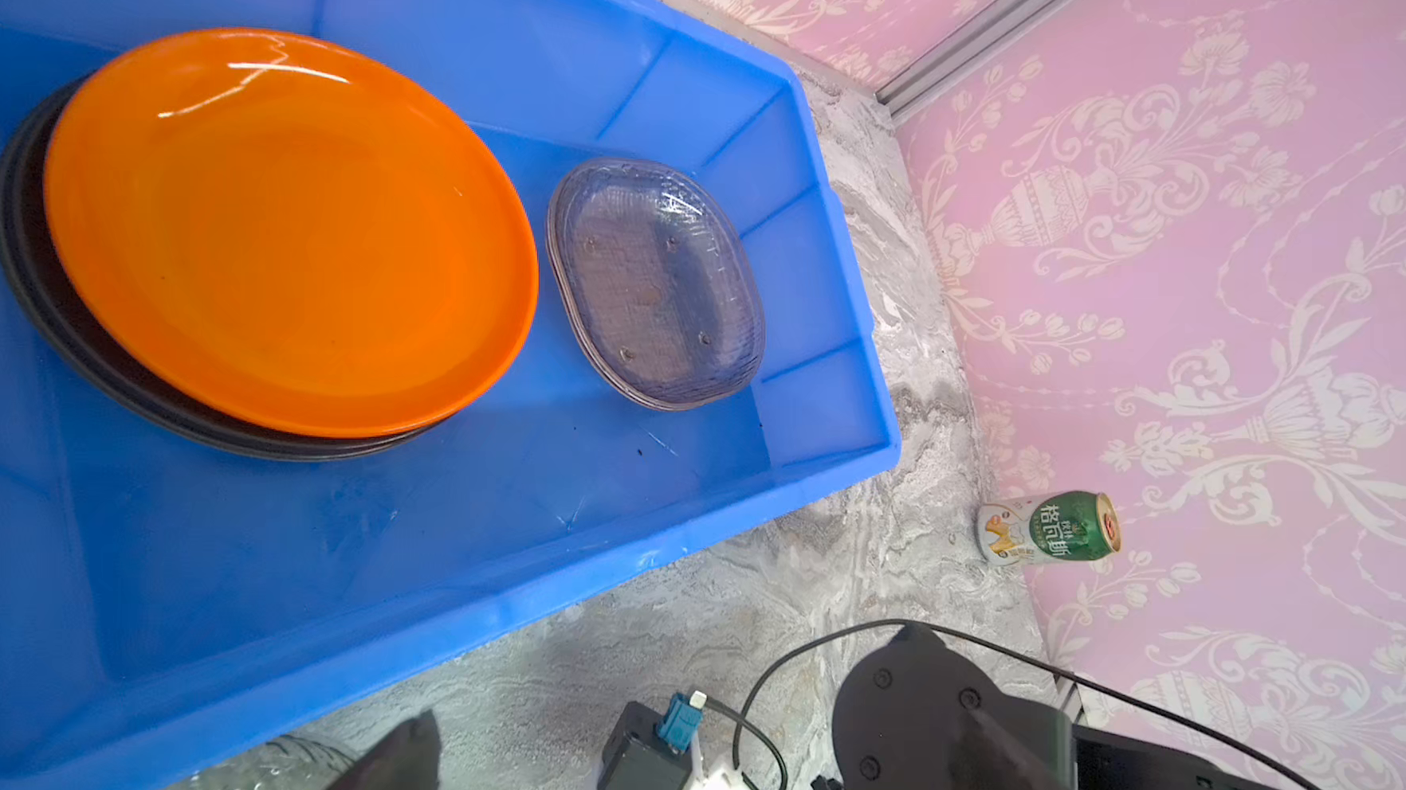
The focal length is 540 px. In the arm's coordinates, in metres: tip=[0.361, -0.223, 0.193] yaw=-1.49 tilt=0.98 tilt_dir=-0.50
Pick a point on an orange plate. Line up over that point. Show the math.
Orange plate: pixel (290, 232)
Spot straight below the gripper: (416, 673)
Error right in the image: about -0.073 m
Error up in the image: about 0.150 m
Image right, in the arm's axes = (cos(yaw), sin(yaw)) = (cos(-1.49), sin(-1.49)) = (0.081, -0.997)
Image up, in the arm's axes = (-sin(yaw), cos(yaw)) = (0.997, 0.081)
Move = error right * image right + error up * image up = -0.073 * (0.081, -0.997) + 0.150 * (0.997, 0.081) = (0.144, 0.085) m
New position = tip + move = (0.361, -0.223) + (0.144, 0.085) = (0.505, -0.138) m
Length of the move = sqrt(0.144^2 + 0.085^2) = 0.167 m
Lined up before the move (within 0.02 m)? 0.167 >= 0.02, so no
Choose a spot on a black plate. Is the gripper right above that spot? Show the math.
Black plate: pixel (59, 331)
Spot straight below the gripper: (416, 673)
Error right in the image: about -0.119 m
Error up in the image: about 0.096 m
Image right, in the arm's axes = (cos(yaw), sin(yaw)) = (cos(-1.49), sin(-1.49)) = (0.081, -0.997)
Image up, in the arm's axes = (-sin(yaw), cos(yaw)) = (0.997, 0.081)
Move = error right * image right + error up * image up = -0.119 * (0.081, -0.997) + 0.096 * (0.997, 0.081) = (0.086, 0.126) m
New position = tip + move = (0.361, -0.223) + (0.086, 0.126) = (0.447, -0.097) m
Length of the move = sqrt(0.086^2 + 0.126^2) = 0.153 m
Lined up (within 0.02 m)? 0.153 >= 0.02, so no
